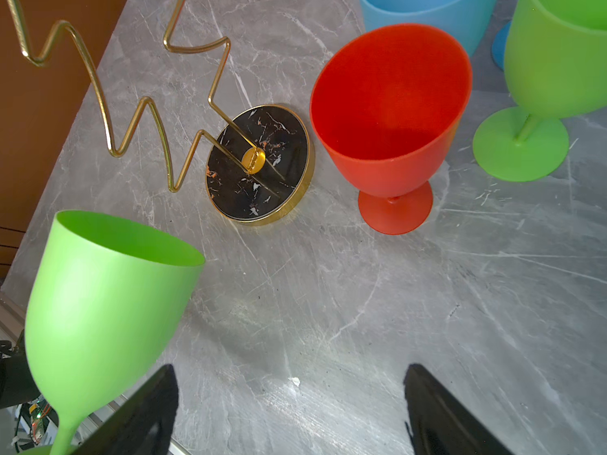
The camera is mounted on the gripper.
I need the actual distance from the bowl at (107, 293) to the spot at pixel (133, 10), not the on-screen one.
About 73.2cm, straight-line.
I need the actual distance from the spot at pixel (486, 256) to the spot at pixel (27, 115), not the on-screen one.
About 83.0cm, straight-line.
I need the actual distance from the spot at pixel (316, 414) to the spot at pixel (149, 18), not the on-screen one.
About 74.1cm, straight-line.
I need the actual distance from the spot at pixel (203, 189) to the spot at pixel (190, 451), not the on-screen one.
About 30.9cm, straight-line.
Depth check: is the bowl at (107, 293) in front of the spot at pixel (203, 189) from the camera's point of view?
Yes.
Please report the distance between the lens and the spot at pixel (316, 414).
I'd estimate 28.2cm.
